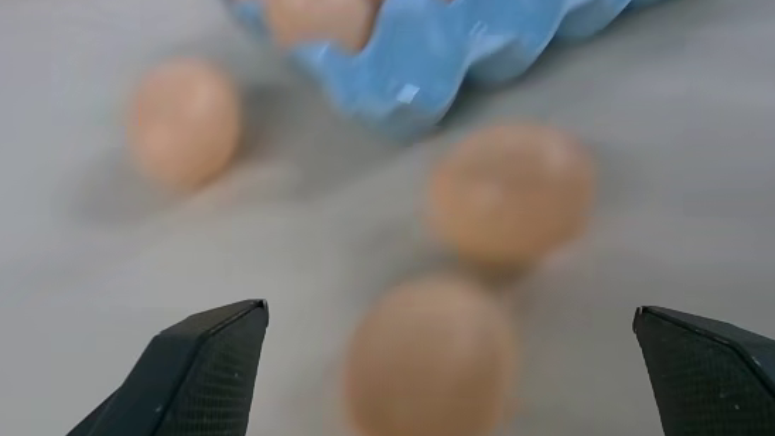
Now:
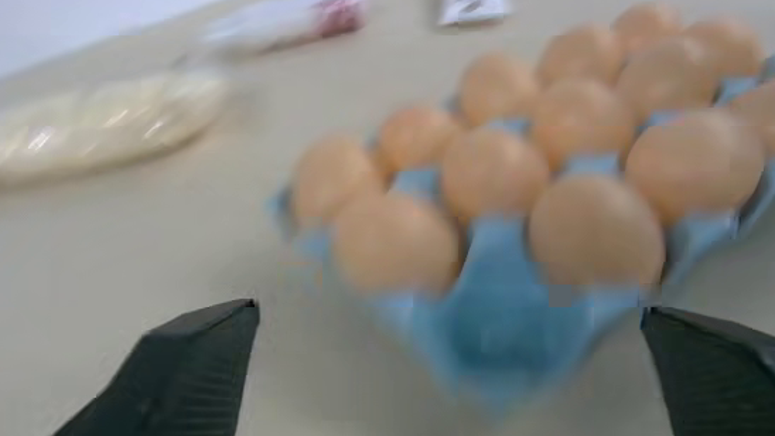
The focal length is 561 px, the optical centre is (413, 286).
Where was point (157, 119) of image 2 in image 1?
out of view
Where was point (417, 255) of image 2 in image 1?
[340, 16]
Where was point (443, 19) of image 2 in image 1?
out of view
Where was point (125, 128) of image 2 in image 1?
out of view
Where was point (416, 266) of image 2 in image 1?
[339, 26]
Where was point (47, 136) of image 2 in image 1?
out of view
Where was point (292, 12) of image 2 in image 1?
out of view
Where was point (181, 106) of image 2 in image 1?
out of view
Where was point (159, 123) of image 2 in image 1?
out of view
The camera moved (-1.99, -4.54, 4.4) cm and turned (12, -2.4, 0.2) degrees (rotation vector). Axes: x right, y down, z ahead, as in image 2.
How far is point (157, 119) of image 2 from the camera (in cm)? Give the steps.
Match in image 1: out of view, so can't triangulate
Depth by eye ≈ 34.3 cm
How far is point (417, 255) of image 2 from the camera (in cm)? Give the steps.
Match in image 1: (340, 16)
Lens distortion: small
Without the rotation = (340, 16) rotated by (-12, 2.4, -0.2) degrees = (368, 150)
Disparity in y = 150 − 255 = -105 px
Pixels from centre = 150 − 286 = -136 px
Depth = (focal length × move down − pixels from centre × move ahead) / disparity = (561 × (-4.54) − (-136) × 4.4) / (-105) = (-2546.94 − (-598.4)) / (-105) = -1948.54 / (-105) = 18.6 cm
